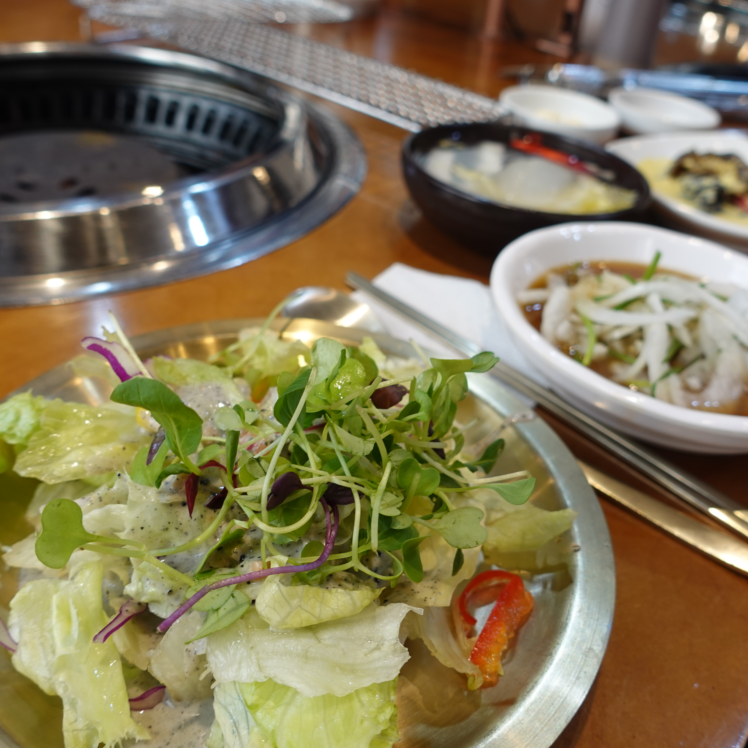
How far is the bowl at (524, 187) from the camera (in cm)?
44.5
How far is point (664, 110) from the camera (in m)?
0.578
